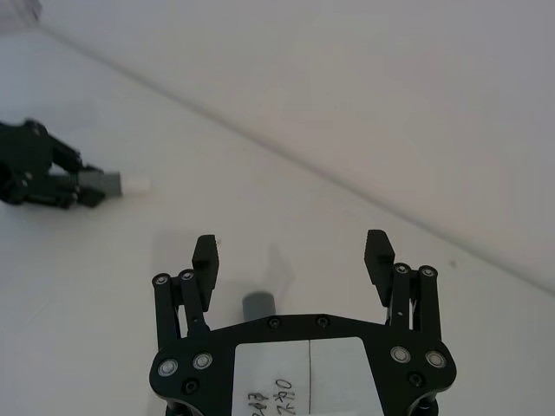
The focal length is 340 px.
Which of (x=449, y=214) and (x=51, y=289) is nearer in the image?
(x=51, y=289)

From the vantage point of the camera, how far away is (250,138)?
51.1 centimetres

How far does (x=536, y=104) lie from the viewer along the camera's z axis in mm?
354

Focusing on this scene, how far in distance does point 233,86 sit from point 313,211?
0.738ft

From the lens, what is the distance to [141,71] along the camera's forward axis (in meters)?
0.56

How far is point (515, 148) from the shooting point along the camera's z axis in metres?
0.39

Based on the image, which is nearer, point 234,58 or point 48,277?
point 48,277

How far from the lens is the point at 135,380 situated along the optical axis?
270 mm

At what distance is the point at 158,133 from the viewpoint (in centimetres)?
49.3

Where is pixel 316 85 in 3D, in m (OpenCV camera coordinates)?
(0.054, -0.163, 0.451)

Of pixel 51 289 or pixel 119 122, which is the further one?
pixel 119 122

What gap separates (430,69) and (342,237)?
0.22m

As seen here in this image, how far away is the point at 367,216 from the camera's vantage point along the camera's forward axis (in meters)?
0.46

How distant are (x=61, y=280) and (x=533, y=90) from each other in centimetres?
51.0

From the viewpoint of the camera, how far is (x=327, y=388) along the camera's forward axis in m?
0.10

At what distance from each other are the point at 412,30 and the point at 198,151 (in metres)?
0.30

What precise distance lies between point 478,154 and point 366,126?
0.14 m

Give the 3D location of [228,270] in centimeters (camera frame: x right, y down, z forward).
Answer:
(-5.2, 7.0, 37.9)

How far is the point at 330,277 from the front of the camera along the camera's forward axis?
15.58 inches

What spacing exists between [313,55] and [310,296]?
29.4 cm

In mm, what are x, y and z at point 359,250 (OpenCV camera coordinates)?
(106, 52, 428)
